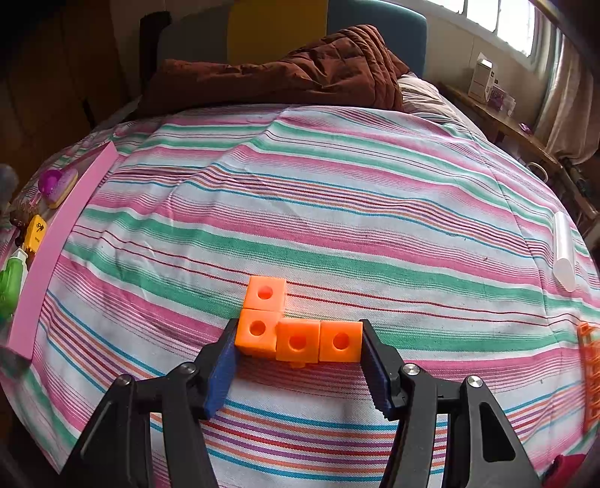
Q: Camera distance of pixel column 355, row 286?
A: I'd say 140 mm.
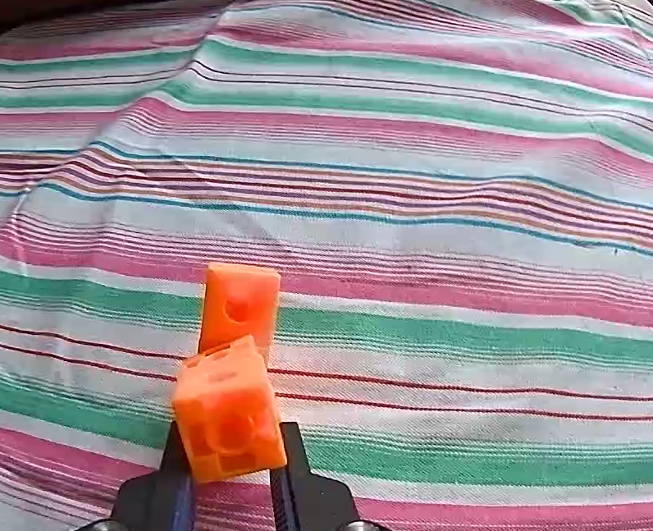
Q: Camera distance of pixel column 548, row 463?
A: I'd say 139 mm.
